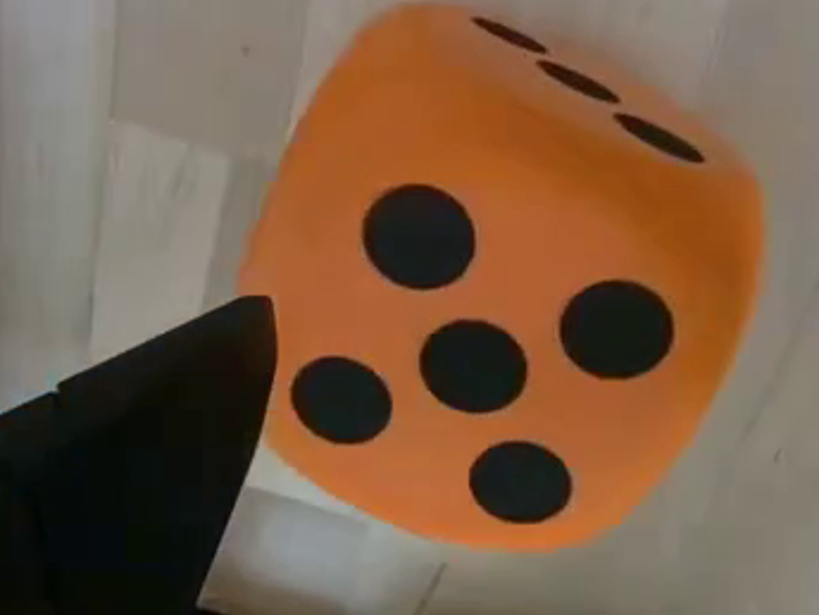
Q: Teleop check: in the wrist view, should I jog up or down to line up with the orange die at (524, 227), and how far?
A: 1.6 cm up
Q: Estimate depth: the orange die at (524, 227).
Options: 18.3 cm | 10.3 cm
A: 10.3 cm
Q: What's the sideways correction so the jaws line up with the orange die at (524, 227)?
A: 0.4 cm to the left
